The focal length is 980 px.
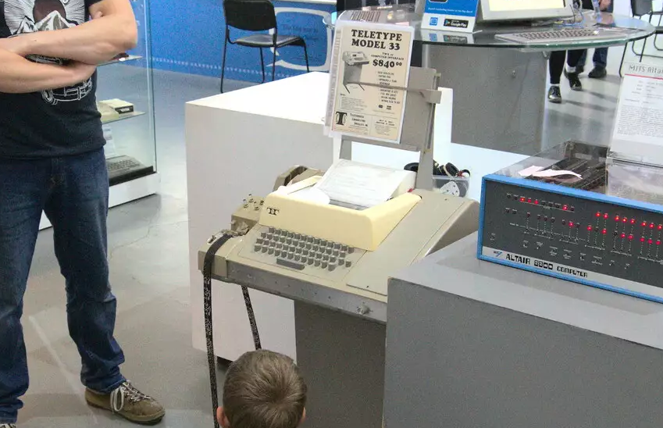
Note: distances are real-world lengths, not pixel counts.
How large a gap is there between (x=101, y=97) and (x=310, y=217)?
11.4 feet

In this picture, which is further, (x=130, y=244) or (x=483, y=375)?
(x=130, y=244)

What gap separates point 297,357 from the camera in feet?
8.87

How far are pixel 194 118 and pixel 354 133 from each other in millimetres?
867

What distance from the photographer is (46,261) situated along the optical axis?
4.36m

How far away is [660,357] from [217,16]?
727 centimetres

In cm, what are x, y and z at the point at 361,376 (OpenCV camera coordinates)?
(8, 43, 261)

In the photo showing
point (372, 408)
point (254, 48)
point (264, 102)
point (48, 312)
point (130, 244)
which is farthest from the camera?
point (254, 48)

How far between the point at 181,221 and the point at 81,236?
2.16 metres

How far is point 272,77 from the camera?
827 cm

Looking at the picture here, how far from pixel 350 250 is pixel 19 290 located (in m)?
1.04

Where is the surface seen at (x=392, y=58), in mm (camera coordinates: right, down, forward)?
(146, -375, 2383)

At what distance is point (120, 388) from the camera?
9.90 ft

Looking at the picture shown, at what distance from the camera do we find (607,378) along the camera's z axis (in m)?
1.81

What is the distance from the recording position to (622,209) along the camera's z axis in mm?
1932

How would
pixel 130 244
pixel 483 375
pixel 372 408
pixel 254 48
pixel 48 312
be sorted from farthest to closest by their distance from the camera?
1. pixel 254 48
2. pixel 130 244
3. pixel 48 312
4. pixel 372 408
5. pixel 483 375

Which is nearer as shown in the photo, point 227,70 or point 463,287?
point 463,287

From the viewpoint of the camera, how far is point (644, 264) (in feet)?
6.36

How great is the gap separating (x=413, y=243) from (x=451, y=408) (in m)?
0.40

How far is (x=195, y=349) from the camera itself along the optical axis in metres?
3.47

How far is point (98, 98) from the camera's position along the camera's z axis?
550 centimetres

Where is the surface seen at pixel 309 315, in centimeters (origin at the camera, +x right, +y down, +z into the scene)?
(-6, 27, 263)
